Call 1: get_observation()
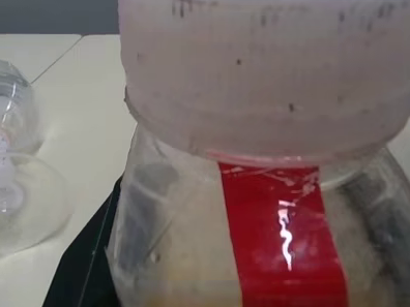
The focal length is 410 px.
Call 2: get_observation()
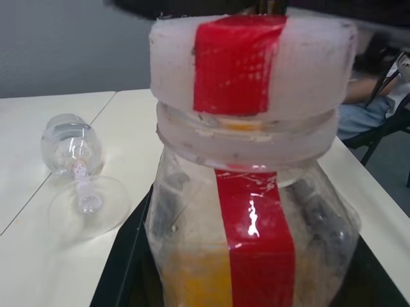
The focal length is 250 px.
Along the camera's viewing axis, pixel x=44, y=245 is 244 millimeters out.
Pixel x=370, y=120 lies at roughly 975 millimeters from the camera.
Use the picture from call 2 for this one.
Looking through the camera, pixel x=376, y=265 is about 62 millimeters away.
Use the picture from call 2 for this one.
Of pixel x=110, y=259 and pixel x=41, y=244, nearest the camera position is pixel x=110, y=259.
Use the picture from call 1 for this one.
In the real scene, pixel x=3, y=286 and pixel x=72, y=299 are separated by 199 millimeters, point to point.
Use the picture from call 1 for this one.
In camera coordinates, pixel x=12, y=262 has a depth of 244 millimeters.
